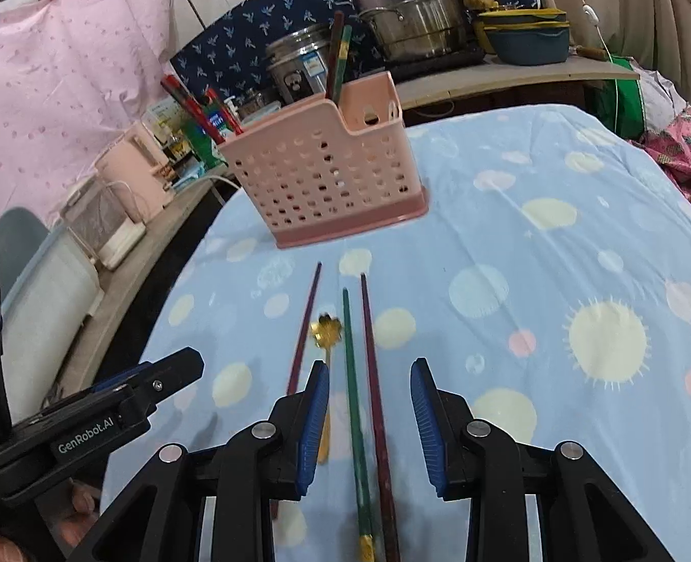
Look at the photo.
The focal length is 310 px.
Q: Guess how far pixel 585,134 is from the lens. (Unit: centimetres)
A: Looks like 30.8 centimetres.
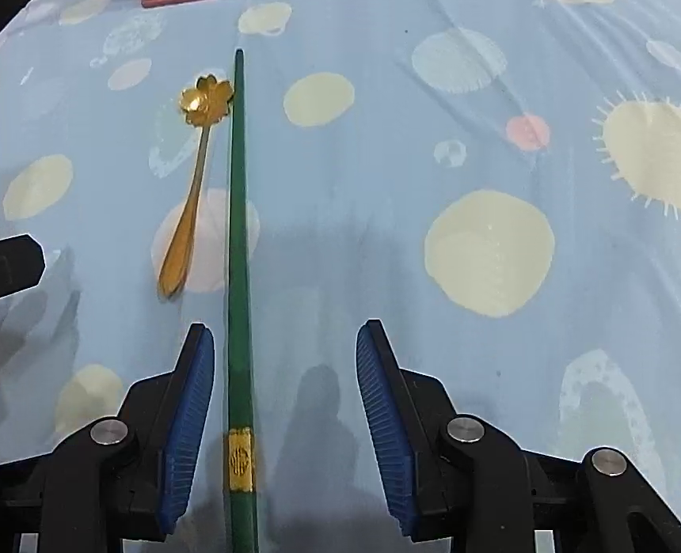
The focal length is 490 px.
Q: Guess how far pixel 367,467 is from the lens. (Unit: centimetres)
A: Looks like 13.5 centimetres.
